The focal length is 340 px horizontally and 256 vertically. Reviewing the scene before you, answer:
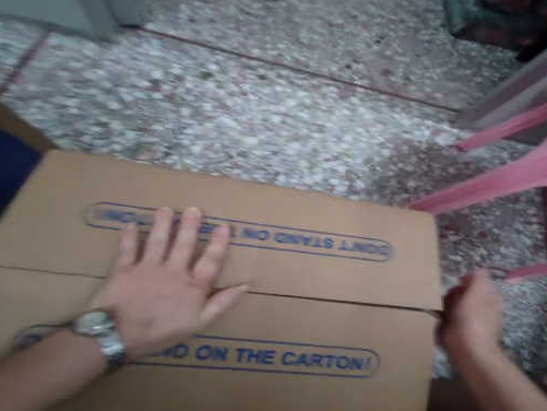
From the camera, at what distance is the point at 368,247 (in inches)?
14.48

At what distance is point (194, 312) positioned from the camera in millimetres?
311

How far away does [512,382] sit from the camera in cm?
26.8

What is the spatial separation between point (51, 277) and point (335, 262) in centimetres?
24.6

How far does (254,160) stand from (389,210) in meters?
0.409

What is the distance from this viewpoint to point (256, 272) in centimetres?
35.2

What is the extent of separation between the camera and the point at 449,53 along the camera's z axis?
886 mm

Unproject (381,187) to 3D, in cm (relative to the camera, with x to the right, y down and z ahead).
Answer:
(24.4, -5.2, 73.4)

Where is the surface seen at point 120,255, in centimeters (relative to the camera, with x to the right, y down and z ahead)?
(-12.9, 5.8, 33.7)

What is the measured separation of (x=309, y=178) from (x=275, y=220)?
0.368m

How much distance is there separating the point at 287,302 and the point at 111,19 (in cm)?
78.7

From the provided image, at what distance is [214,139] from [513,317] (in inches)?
31.82

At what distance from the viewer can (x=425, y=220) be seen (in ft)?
1.244

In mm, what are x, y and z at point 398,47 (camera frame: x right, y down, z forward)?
(342, -572, 869)

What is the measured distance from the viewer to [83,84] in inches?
29.08

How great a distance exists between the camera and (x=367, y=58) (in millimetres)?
845

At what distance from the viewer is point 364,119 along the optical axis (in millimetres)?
788
